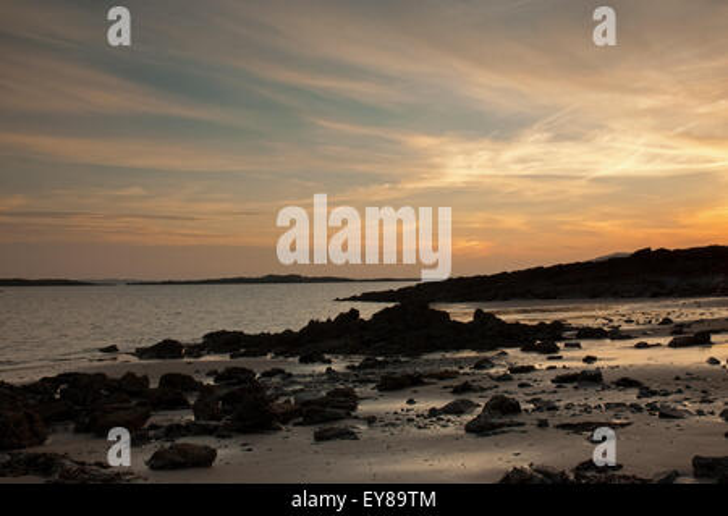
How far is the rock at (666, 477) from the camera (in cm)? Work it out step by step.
Edge pixels: (655, 478), (680, 475)
Real size ≈ 36.7 cm
Size in pixels = sqrt((680 - 655)^2 + (478 - 475)^2) = 25 px
Focal length ≈ 630 px
Depth = focal length * real size / size in pixels = 630 * 36.7 / 25 = 924.8 cm
